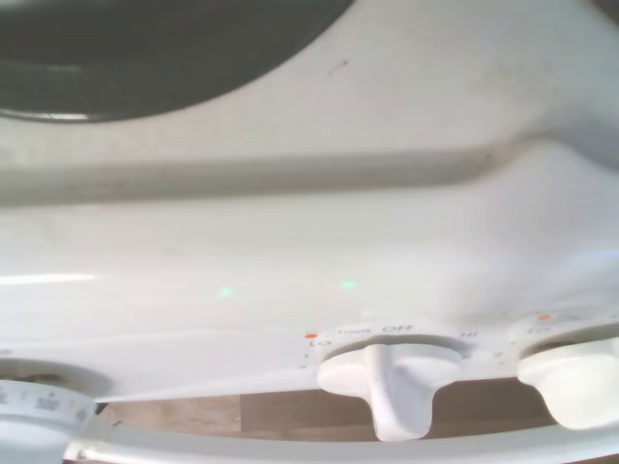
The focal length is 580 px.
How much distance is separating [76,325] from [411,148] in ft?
0.332

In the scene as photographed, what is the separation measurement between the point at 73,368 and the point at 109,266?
2.55 inches

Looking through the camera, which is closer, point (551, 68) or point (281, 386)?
point (551, 68)

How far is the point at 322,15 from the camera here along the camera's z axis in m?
0.152

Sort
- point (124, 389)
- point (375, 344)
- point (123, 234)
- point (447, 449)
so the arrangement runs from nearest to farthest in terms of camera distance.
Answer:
point (123, 234) → point (375, 344) → point (124, 389) → point (447, 449)

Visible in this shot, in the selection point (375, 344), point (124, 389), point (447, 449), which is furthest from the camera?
point (447, 449)

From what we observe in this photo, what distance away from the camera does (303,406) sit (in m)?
1.066

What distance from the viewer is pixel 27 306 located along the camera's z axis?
0.147 meters

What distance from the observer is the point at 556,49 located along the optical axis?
15.7 centimetres

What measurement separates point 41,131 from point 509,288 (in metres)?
0.129

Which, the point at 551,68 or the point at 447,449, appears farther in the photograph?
the point at 447,449

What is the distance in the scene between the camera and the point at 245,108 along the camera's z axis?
154 mm

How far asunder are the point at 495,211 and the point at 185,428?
102.2 cm

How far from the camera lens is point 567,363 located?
0.188 meters

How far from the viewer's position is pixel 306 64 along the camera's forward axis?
154 mm

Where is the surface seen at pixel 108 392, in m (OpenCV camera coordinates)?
(-0.078, 0.059, 0.220)

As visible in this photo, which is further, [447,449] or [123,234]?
[447,449]

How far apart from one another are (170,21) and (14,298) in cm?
8.0

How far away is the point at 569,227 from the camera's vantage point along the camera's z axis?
5.73 inches

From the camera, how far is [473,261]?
0.147 meters

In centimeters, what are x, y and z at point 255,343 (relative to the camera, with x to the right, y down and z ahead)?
(-1.9, 3.3, 17.9)

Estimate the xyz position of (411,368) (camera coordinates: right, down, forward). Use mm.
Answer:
(30, 42, 183)
